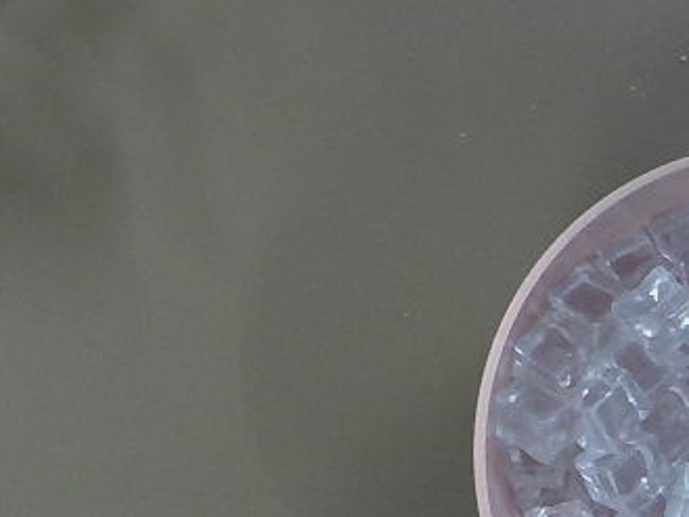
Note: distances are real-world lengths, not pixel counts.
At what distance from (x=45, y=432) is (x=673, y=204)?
0.863 ft

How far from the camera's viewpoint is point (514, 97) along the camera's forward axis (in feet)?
1.363

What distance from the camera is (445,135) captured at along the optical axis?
41.4 cm

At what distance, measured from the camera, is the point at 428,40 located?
0.420m

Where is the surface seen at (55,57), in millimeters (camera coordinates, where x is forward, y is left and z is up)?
(425, 127, 88)

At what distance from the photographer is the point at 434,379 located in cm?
40.1

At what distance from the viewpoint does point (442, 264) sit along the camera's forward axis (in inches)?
16.04

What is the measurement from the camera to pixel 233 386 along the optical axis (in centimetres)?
40.4

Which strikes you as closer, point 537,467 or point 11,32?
point 537,467

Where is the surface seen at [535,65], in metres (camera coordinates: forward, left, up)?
(0.417, -0.082, 0.083)

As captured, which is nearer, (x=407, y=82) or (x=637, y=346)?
(x=637, y=346)

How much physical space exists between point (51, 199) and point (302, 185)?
0.108 metres

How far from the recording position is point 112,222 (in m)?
0.415

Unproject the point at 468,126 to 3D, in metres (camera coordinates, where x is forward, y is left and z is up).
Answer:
(0.414, -0.053, 0.056)

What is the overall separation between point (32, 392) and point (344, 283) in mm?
138

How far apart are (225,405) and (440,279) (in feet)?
0.339

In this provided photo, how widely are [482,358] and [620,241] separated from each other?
92mm

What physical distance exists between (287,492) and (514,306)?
0.470 feet

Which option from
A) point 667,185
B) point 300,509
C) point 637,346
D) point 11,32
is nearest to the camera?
point 667,185

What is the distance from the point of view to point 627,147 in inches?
16.19

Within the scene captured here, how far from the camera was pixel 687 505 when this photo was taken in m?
0.338

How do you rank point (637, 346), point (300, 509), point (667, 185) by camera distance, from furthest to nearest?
point (300, 509) > point (637, 346) > point (667, 185)

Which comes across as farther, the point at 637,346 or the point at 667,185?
the point at 637,346
